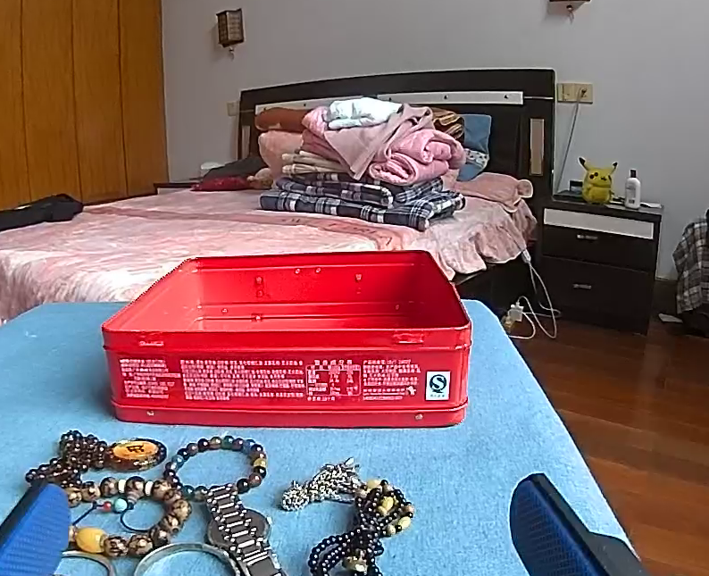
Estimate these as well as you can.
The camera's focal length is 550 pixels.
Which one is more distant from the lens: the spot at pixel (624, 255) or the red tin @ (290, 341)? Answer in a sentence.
The farther one is the spot at pixel (624, 255).
